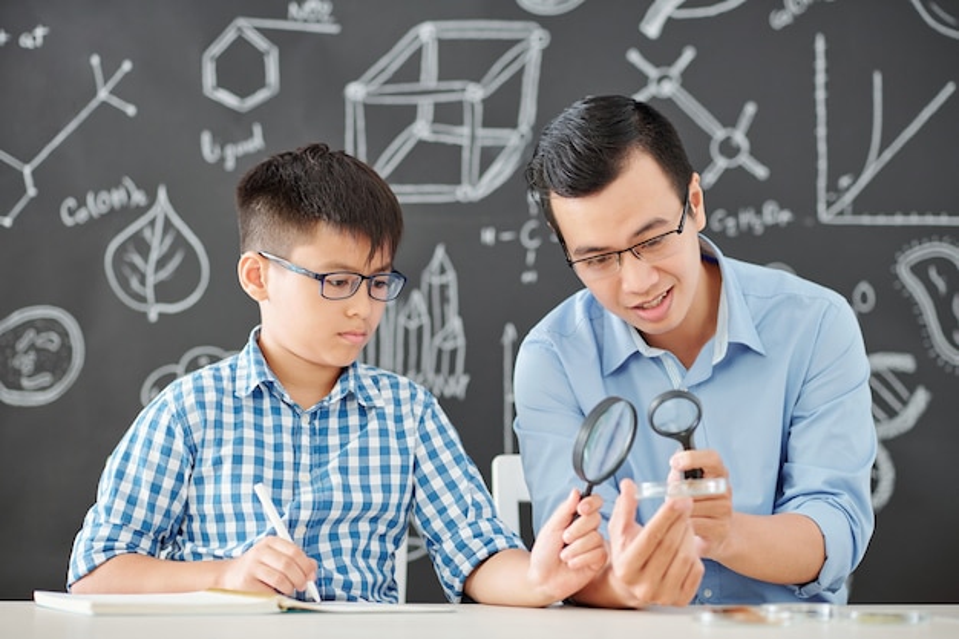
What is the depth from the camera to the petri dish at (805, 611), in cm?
142.4
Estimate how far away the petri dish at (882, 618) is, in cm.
138.7
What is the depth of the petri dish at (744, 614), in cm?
139.4
